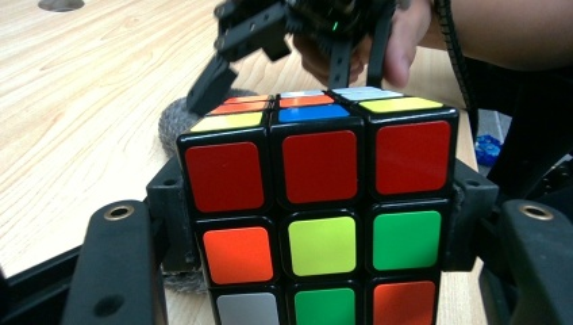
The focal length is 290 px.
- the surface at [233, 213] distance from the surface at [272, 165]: 0.016 metres
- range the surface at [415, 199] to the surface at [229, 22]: 0.174 metres
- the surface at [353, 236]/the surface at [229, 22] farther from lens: the surface at [229, 22]
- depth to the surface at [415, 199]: 0.074 metres
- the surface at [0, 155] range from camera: 0.207 metres
